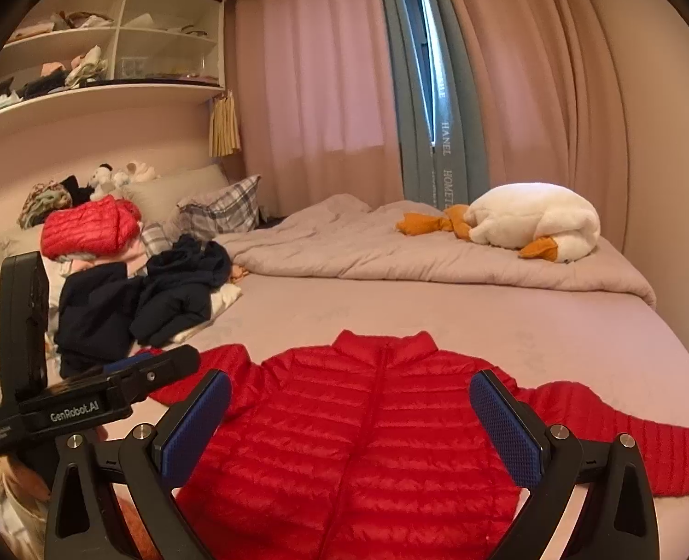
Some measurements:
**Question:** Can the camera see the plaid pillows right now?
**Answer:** yes

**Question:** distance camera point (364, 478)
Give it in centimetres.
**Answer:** 26.6

